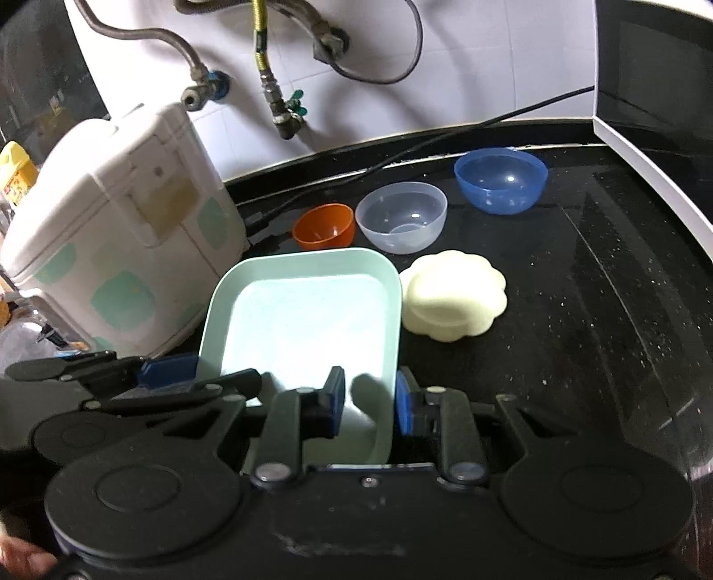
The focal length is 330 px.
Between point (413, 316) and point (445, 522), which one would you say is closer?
point (445, 522)

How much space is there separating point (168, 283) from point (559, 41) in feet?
1.866

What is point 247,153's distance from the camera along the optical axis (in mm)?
455

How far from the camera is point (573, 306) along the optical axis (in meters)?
0.241

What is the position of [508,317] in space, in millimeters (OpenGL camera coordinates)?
(111, -20, -251)

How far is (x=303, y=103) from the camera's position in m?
0.401

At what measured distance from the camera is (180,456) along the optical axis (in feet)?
0.175

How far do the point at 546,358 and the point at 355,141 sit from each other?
0.386 meters

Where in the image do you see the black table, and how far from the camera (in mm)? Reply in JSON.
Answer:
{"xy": [579, 321], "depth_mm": 230}

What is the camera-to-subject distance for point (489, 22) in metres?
0.306

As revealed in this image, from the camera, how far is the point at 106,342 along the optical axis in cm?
23.8

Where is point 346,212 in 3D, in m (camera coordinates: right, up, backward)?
(-0.025, 0.086, -0.346)

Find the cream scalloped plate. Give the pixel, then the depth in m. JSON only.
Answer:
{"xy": [455, 297], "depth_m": 0.276}

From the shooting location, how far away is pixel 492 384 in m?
0.218

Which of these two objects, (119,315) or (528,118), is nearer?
(119,315)

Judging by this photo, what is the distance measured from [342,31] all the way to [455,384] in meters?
0.415

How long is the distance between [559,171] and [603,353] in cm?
28.0

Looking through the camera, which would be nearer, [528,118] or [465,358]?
[465,358]

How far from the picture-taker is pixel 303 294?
0.200m
